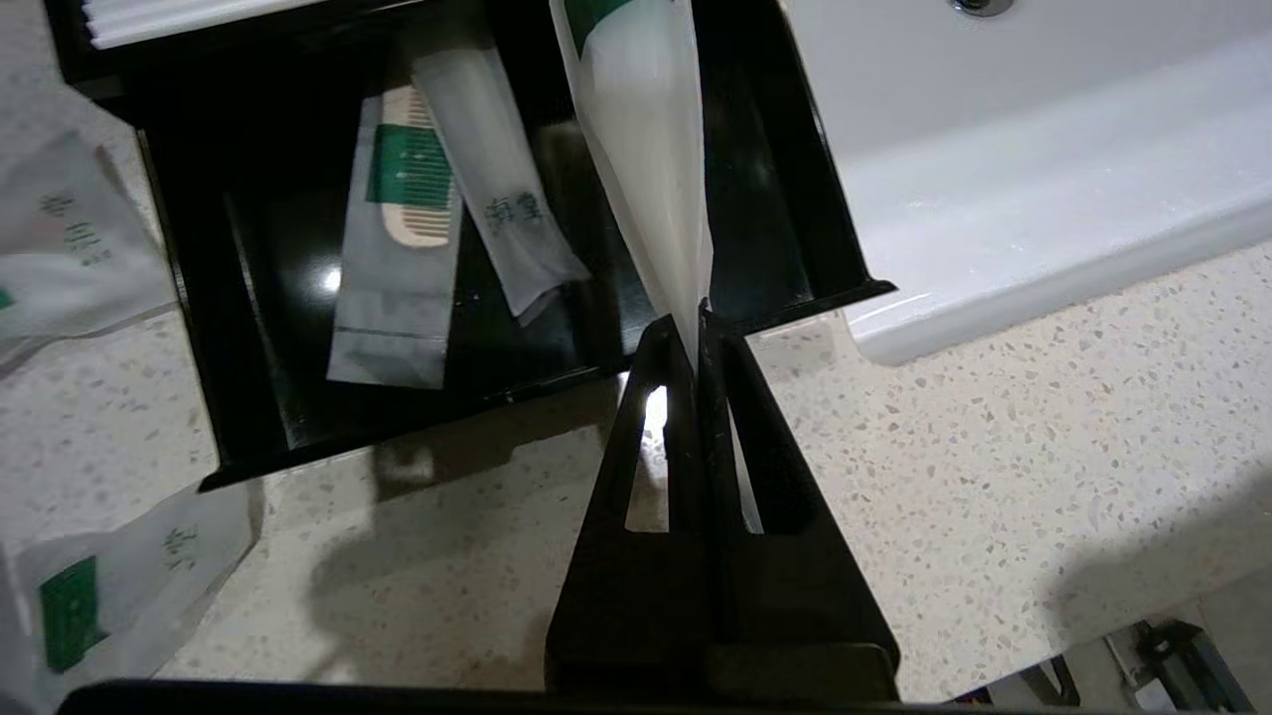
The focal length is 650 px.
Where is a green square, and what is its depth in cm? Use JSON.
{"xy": [70, 615], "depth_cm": 19.6}
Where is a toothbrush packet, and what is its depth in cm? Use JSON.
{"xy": [641, 140], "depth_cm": 14.3}
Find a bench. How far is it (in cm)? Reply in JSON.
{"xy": [994, 417], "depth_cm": 26.1}
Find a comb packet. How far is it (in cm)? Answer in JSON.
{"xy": [402, 249], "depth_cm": 22.5}
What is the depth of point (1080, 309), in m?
0.269
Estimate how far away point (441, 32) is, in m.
0.218
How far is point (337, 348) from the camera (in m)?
0.223
